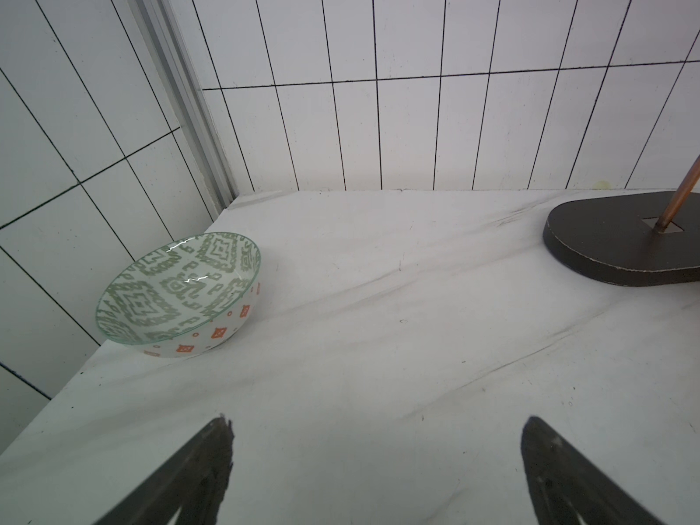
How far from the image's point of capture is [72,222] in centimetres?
29.4

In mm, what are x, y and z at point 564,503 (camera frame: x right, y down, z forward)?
(53, 56, 70)

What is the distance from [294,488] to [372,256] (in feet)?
0.634

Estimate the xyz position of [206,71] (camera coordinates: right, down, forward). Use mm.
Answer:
(-186, -234, 395)

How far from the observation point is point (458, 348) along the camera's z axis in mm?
218

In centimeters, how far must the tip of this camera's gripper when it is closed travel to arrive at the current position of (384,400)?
10.9

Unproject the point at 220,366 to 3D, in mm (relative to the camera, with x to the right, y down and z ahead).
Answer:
(-98, 74, 230)

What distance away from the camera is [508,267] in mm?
270

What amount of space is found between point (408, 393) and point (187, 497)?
5.83 inches

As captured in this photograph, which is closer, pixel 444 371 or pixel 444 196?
pixel 444 371

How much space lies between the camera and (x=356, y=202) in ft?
1.268

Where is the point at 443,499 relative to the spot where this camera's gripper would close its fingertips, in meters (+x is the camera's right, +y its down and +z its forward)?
(0.045, 0.068, 0.059)

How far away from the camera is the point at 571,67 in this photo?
0.323 metres

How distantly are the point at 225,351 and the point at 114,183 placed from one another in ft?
0.773

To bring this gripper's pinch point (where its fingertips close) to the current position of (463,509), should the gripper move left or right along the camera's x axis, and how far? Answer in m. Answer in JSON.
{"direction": "right", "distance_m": 0.054}

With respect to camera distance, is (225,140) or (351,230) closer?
(351,230)

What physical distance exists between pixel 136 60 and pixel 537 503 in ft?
1.634

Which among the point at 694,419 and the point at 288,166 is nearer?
the point at 694,419

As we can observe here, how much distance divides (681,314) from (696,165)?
12.8 centimetres

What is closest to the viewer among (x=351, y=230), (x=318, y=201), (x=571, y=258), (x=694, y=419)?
(x=694, y=419)

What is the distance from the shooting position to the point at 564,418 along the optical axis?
0.175 metres

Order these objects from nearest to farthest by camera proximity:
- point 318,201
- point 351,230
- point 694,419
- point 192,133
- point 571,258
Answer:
point 694,419 → point 571,258 → point 351,230 → point 318,201 → point 192,133

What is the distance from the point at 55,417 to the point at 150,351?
0.087m

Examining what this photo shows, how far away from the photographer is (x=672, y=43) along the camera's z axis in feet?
0.968

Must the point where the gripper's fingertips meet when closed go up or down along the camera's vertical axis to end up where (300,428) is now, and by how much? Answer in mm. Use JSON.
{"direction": "down", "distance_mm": 49}

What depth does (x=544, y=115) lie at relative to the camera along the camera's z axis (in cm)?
35.3

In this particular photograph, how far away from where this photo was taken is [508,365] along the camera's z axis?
20.3cm
